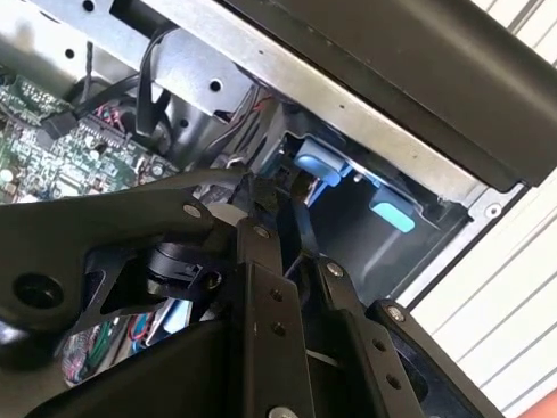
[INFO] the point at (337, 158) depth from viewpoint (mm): 157
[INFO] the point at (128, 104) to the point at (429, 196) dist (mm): 191
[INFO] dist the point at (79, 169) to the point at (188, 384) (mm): 261
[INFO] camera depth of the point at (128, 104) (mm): 272
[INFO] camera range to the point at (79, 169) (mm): 296
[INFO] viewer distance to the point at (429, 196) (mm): 162
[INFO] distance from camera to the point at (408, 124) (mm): 138
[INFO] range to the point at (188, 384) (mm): 70
